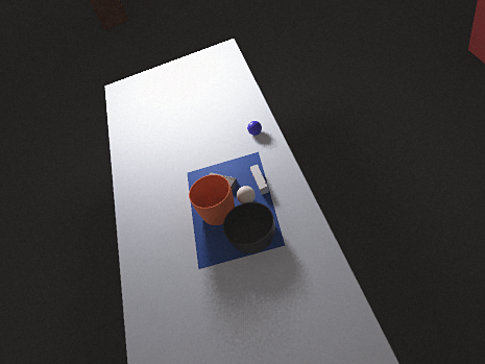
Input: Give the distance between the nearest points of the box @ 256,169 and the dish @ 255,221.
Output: About 57 mm.
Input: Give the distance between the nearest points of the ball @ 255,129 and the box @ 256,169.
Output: About 125 mm.
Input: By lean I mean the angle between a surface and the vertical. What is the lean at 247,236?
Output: About 90 degrees.
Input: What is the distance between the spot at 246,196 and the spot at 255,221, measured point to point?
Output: About 67 mm.
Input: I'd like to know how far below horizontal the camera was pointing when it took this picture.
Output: About 48 degrees.
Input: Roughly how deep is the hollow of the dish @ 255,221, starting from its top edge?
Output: About 41 mm.
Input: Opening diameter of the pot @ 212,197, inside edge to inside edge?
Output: About 102 mm.
